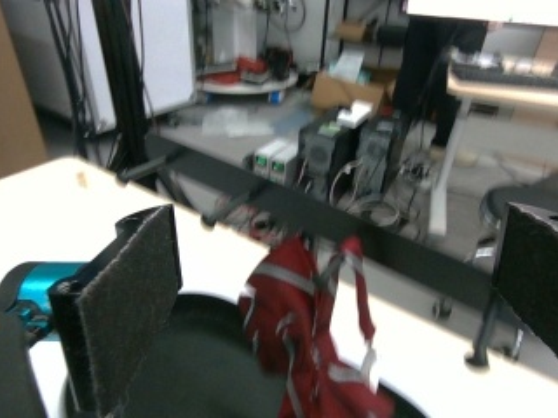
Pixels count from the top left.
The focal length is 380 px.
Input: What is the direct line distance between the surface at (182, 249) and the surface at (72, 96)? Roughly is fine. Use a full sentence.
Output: As the crow flies, the surface at (182, 249) to the surface at (72, 96) is 0.9 metres.
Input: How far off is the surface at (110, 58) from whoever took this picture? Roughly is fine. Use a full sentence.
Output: Looking through the camera, the surface at (110, 58) is about 1.2 metres away.
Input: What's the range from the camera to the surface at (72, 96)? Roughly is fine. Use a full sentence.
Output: The estimated depth of the surface at (72, 96) from the camera is 1.1 metres.
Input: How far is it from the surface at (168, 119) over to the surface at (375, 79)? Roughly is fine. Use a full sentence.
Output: Taking depth into account, the surface at (168, 119) and the surface at (375, 79) are 1.4 metres apart.
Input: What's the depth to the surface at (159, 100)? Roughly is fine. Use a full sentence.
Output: The surface at (159, 100) has a depth from the camera of 2.3 metres.
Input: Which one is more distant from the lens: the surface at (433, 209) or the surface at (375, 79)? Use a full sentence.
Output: Of the surface at (433, 209) and the surface at (375, 79), the camera is farther from the surface at (375, 79).
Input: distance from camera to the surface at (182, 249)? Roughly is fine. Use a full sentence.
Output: The surface at (182, 249) sits 0.4 metres from the camera.
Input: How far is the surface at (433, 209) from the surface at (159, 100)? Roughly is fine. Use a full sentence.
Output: A string stretched from the surface at (433, 209) to the surface at (159, 100) would measure 1.7 metres.
